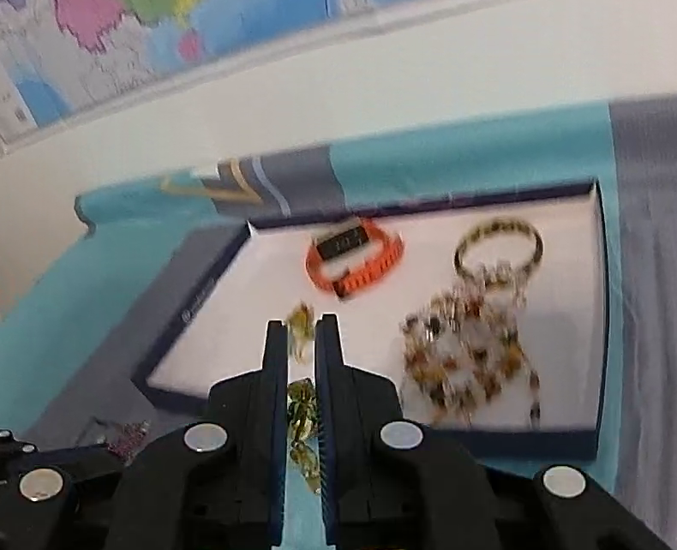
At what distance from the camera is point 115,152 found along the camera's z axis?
63.3cm

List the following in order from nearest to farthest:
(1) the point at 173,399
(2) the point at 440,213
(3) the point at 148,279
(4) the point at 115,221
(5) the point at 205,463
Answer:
(5) the point at 205,463 → (1) the point at 173,399 → (2) the point at 440,213 → (3) the point at 148,279 → (4) the point at 115,221

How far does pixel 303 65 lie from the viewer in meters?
0.448

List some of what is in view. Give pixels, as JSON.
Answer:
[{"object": "tray", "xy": [598, 301]}, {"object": "yellow-green chain", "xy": [304, 421]}]

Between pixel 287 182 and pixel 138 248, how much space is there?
20.3 centimetres

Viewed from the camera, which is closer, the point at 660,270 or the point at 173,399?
the point at 660,270

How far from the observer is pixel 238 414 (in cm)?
8.8

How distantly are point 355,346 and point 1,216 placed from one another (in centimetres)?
92.5

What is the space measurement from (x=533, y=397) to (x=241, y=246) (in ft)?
0.941

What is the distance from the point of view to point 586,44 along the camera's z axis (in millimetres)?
340

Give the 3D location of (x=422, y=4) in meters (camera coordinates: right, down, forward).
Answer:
(0.070, -0.209, 0.369)

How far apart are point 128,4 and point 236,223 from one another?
0.262 m

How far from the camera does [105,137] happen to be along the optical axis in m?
0.621

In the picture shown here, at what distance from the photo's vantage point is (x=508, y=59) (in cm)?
37.5

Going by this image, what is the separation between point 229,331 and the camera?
399 mm

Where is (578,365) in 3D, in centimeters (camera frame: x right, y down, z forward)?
(12.9, 5.1, 26.1)

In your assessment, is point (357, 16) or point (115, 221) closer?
point (357, 16)

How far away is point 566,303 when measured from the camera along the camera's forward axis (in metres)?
0.294
